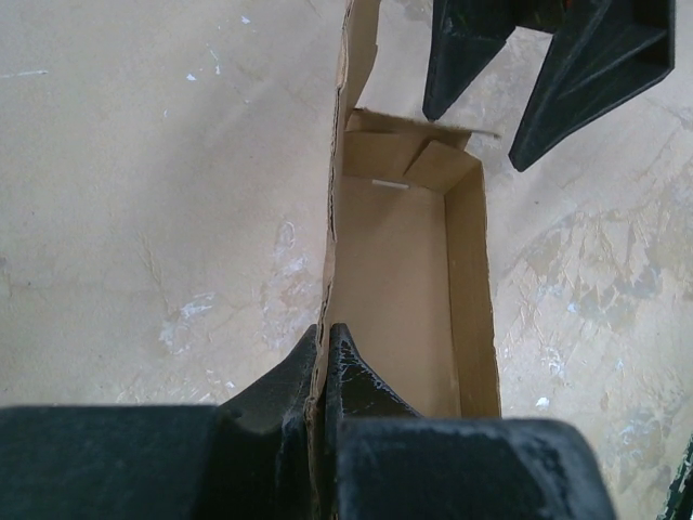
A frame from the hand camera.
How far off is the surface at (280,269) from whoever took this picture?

approx. 30.2 cm

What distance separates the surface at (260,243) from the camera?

approx. 30.5 cm

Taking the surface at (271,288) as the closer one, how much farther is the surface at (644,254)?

approx. 4.7 cm

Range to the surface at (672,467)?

approx. 30.3 cm

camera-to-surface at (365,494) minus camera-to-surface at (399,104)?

approx. -32.1 cm

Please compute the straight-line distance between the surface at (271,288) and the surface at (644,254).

approx. 30.4 cm

